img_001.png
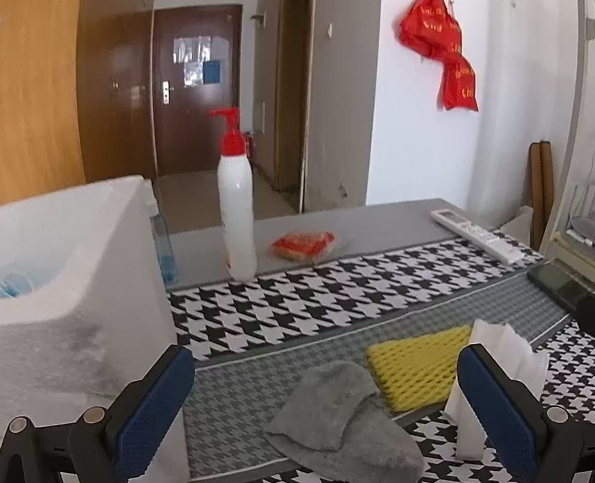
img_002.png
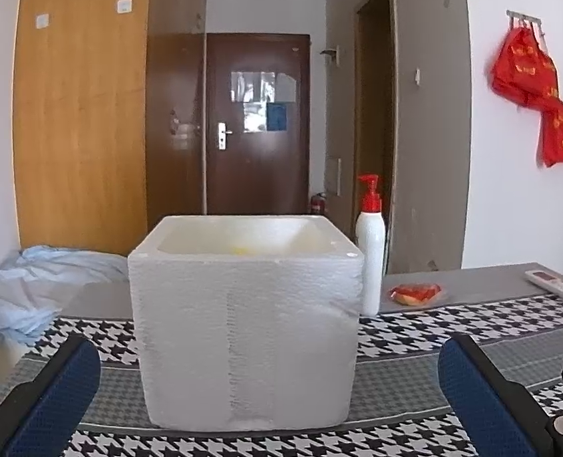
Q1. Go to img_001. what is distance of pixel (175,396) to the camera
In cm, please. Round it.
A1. 9 cm.

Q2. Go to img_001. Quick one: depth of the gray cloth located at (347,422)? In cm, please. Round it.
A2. 21 cm.

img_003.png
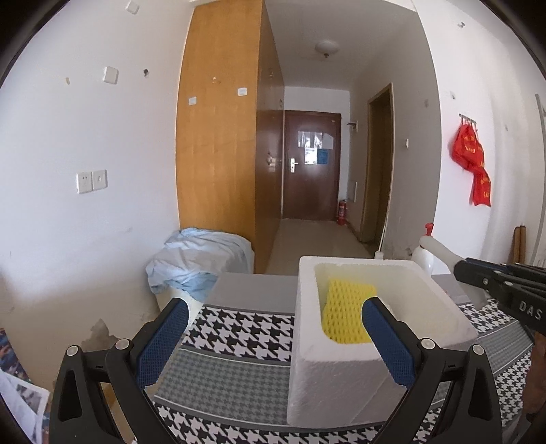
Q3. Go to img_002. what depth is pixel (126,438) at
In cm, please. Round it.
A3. 31 cm.

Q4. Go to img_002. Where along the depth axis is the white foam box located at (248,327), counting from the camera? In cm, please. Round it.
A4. 30 cm.

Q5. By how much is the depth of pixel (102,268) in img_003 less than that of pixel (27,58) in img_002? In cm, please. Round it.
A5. 59 cm.

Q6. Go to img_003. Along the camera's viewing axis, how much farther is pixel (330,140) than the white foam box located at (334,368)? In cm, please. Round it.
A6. 326 cm.

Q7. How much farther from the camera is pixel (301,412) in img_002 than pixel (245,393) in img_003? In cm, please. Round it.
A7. 9 cm.

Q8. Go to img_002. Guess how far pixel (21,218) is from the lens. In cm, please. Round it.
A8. 146 cm.

